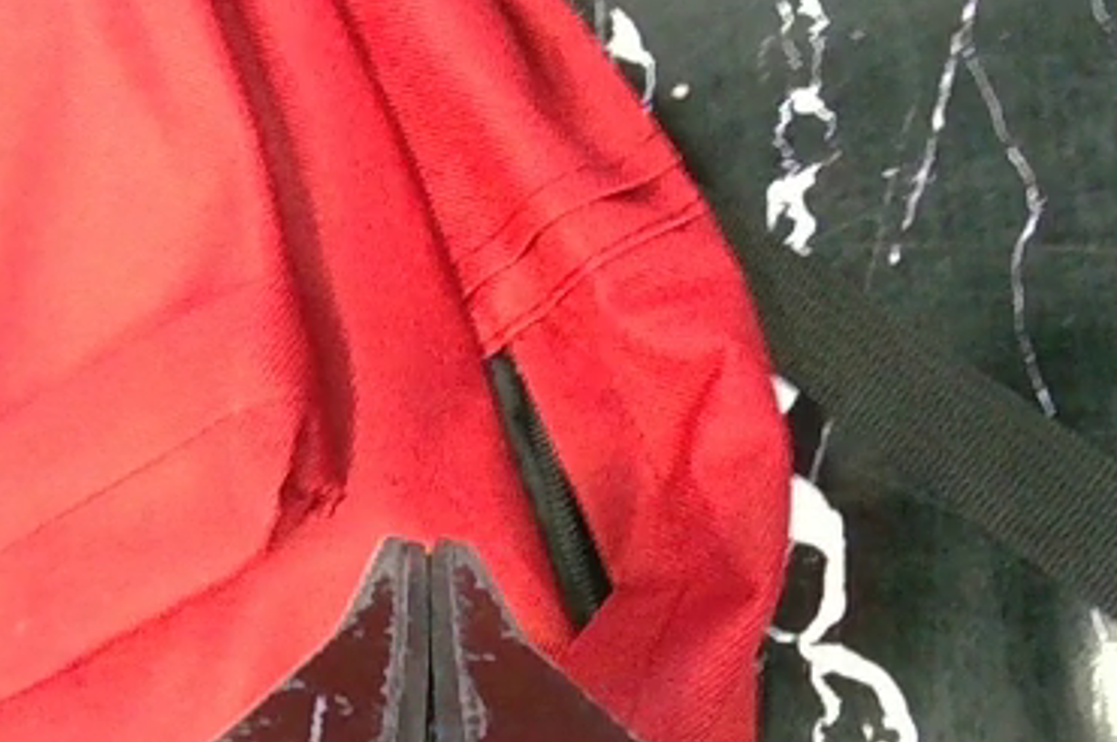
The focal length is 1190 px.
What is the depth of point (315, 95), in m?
0.249
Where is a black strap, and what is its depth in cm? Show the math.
Pixel: (958, 438)
Edge pixels: (1042, 568), (1113, 466)
Apparent size = sqrt((1113 - 1042)^2 + (568 - 466)^2) = 124 px
Real size ≈ 2.3 cm
Distance = focal length * real size / apparent size = 1190 * 2.3 / 124 = 22.1 cm
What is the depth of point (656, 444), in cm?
24.3
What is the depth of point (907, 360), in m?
0.239
